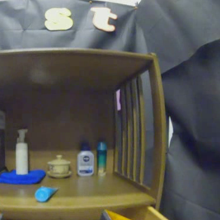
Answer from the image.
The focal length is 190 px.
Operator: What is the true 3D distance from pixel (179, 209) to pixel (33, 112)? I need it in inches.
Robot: 35.2 in.
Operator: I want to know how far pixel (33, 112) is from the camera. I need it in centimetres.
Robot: 67.3 cm.
